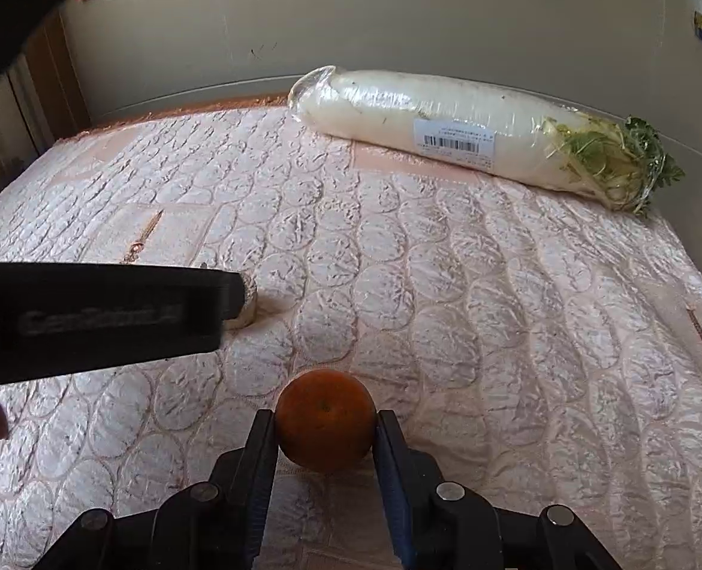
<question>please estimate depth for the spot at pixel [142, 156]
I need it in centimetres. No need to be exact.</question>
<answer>34 centimetres</answer>
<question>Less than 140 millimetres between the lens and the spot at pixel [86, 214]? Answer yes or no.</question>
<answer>No</answer>
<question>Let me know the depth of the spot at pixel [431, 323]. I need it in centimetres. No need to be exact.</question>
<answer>17 centimetres</answer>
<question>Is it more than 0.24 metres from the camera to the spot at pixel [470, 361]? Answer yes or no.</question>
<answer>No</answer>
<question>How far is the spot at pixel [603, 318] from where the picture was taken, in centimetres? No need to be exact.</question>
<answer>16 centimetres</answer>
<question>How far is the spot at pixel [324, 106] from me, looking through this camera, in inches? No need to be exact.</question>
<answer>11 inches</answer>
